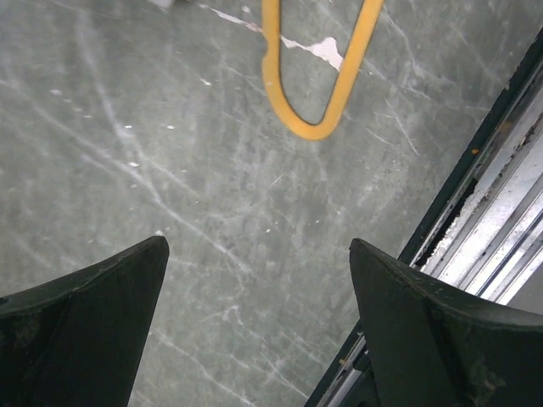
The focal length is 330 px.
How far away does the spot at x=358, y=279 sit from the point where this was shot? Roughly is fine. -> About 14 centimetres.
hey which is further back, the spot at x=445, y=300 or the spot at x=473, y=176 -> Farther: the spot at x=473, y=176
Please report the distance between the lens and the spot at x=103, y=49. Roughly is fine. -> Its depth is about 25 centimetres.
Tell me the distance between the spot at x=358, y=279 and the spot at x=439, y=294. Roughly is fine. -> It's about 6 centimetres.
